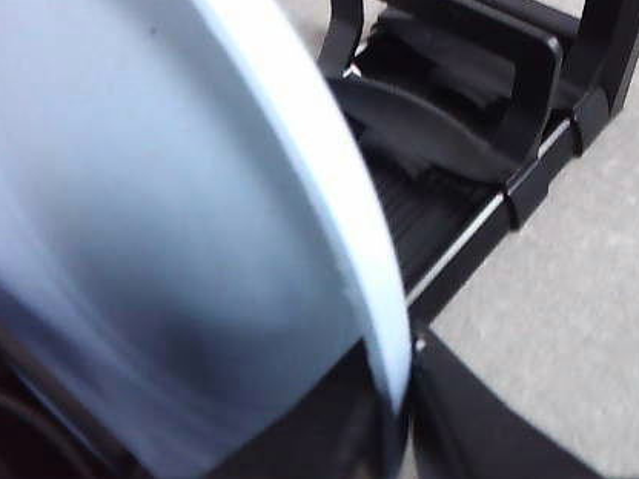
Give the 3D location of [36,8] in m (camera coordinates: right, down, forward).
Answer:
(-0.055, -0.045, 0.142)

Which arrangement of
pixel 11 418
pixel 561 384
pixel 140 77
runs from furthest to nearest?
pixel 561 384
pixel 11 418
pixel 140 77

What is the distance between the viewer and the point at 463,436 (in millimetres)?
88

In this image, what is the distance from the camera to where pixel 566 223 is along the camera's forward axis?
0.277 meters

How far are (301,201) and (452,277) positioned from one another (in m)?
0.147

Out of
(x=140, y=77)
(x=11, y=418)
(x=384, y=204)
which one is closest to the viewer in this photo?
(x=140, y=77)

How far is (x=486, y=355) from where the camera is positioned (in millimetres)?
250

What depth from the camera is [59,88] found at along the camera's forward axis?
0.149m

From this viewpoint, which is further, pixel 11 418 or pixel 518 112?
pixel 518 112

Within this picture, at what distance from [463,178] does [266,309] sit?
0.504 ft

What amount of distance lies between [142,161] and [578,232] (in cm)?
19.1

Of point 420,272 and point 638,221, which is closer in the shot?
point 420,272

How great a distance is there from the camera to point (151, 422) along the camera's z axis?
0.605 ft

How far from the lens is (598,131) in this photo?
297 millimetres

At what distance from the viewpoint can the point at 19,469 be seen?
0.642 feet

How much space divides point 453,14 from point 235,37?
19.2 centimetres

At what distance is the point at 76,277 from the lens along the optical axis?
0.585ft

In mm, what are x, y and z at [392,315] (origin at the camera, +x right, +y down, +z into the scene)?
(11, 11, 102)

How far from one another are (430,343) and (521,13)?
0.684 feet

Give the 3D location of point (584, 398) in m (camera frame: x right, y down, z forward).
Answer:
(0.091, 0.055, 0.234)

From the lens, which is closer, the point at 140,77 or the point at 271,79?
the point at 271,79

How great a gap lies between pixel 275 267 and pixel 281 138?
4.9 centimetres

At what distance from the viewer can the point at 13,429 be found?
0.661ft
